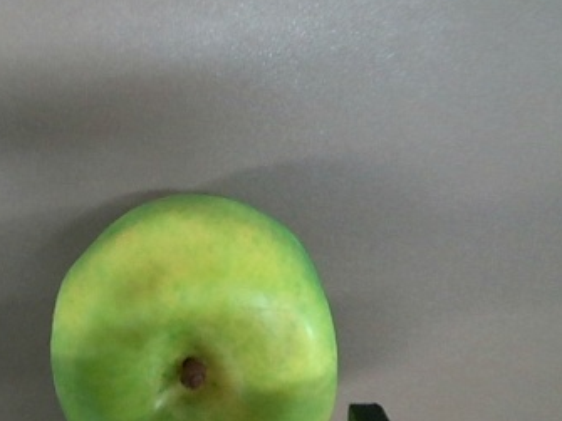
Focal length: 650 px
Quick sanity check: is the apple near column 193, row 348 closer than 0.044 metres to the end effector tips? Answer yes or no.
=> Yes.
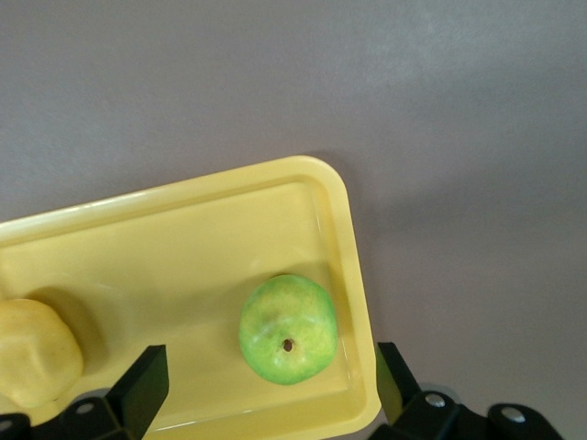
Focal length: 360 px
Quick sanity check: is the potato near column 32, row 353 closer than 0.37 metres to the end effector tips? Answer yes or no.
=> Yes.
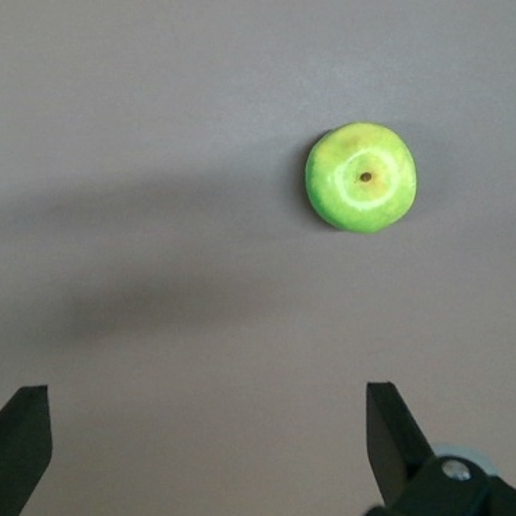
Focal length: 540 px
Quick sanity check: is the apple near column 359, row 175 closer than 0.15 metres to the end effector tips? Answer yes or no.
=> No.
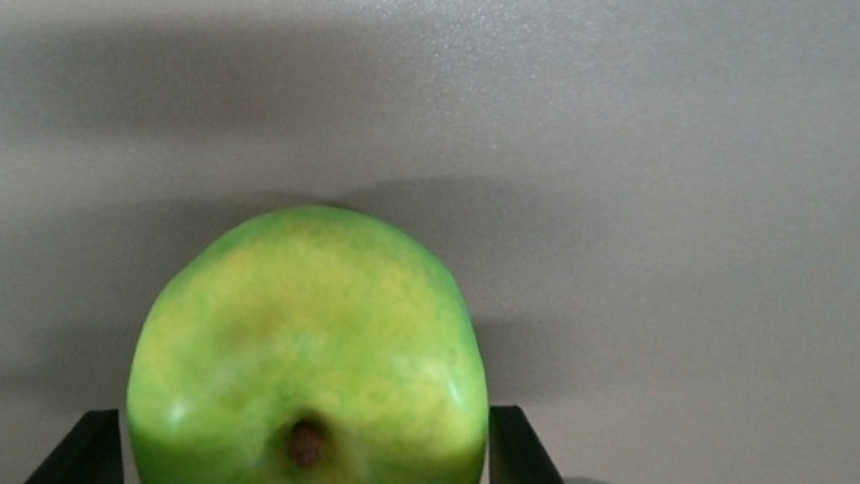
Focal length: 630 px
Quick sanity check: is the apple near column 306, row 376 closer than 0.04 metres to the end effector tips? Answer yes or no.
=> No.
